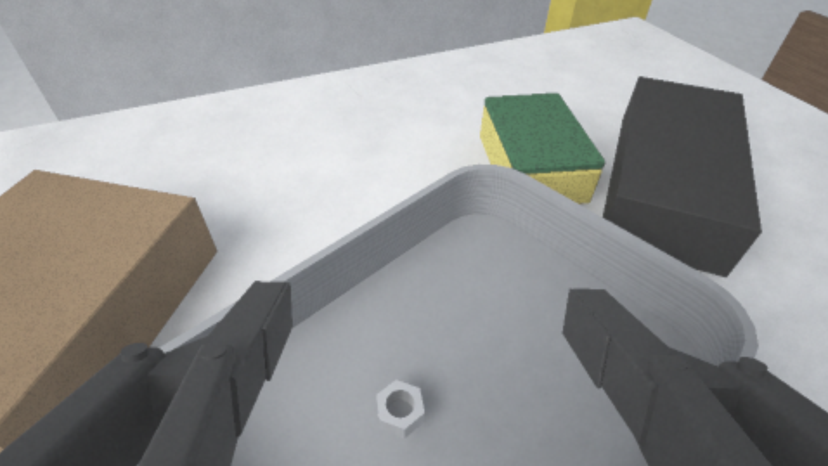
How far do I need to slide sideways to line up with the sponge @ x=541, y=142? (in inches) No need to be exact.
right by 3
What move in the plane at right angles to the fingers makes the tool tip face the tray @ x=491, y=395 head-on? (in inches) No need to be exact.
right by 1; down by 3
How far does the arm still need to advance before the fingertips are even with the sponge @ x=541, y=142? (in inches) No need to be exact. Leave out the unit.
7
Compared with the jaws, is the box @ x=686, y=175 on the left or the right?
right
Identify the one nearer the gripper fingertips: the box @ x=19, y=309 or the nut @ x=406, y=395.
nut
Where does the surface at x=177, y=253 sit laterally compared with the fingertips? (in inches) No need to be exact.
left by 5
